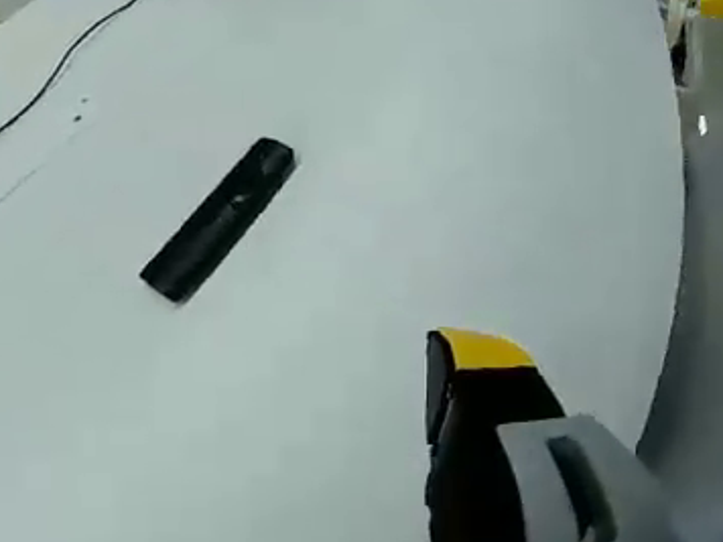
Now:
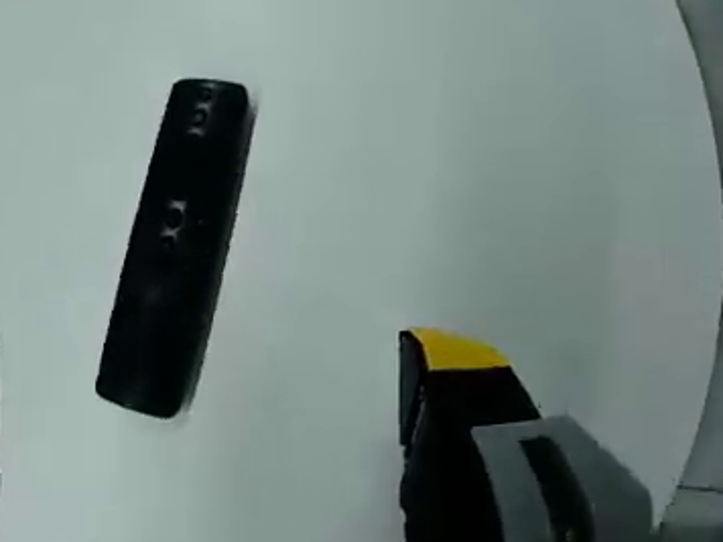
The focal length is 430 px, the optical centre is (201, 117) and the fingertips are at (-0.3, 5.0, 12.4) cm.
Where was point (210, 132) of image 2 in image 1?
[267, 169]
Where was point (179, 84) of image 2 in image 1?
[261, 139]
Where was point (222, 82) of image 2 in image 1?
[283, 145]
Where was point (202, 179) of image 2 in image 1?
[254, 190]
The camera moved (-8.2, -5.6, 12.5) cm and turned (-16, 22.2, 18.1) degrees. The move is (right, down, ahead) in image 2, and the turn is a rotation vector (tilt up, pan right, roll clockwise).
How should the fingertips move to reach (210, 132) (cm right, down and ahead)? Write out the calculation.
Same point in image 1: (267, 169)
Lens distortion: small
Without the rotation = (267, 169) rotated by (16, -22.2, -18.1) degrees = (93, 52)
Parallax in x = 93 - 210 = -117 px
Pixels from centre = 93 - 201 = -108 px
Depth = (focal length * move right - pixels from centre * move ahead) / parallax = (430 * (-8.2) - (-108) * 12.5) / (-117) = (-3526 - (-1350)) / (-117) = -2176 / (-117) = 18.6 cm
Right of the camera = (x - centre x) * depth / focal length = (210 - 201) * 18.6 / 430 = 0.4 cm
Down from the camera = (y - centre y) * depth / focal length = (132 - 117) * 18.6 / 430 = 0.6 cm
Offset = (right, down, depth) - fingertips = (0.4, 0.6, 18.6) - (-0.3, 5.0, 12.4) = (0.7, -4.4, 6.2) cm
Is that point where the fingertips would close? no
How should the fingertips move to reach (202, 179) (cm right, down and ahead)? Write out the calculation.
Same point in image 1: (254, 190)
Lens distortion: small
Without the rotation = (254, 190) rotated by (16, -22.2, -18.1) degrees = (88, 76)
Parallax in x = 88 - 202 = -114 px
Pixels from centre = 88 - 201 = -113 px
Depth = (focal length * move right - pixels from centre * move ahead) / parallax = (430 * (-8.2) - (-113) * 12.5) / (-114) = (-3526 - (-1412.5)) / (-114) = -2113.5 / (-114) = 18.5 cm
Right of the camera = (x - centre x) * depth / focal length = (202 - 201) * 18.5 / 430 = 0.0 cm
Down from the camera = (y - centre y) * depth / focal length = (179 - 117) * 18.5 / 430 = 2.7 cm
Offset = (right, down, depth) - fingertips = (0.0, 2.7, 18.5) - (-0.3, 5.0, 12.4) = (0.3, -2.3, 6.1) cm
Is that point where the fingertips would close? no
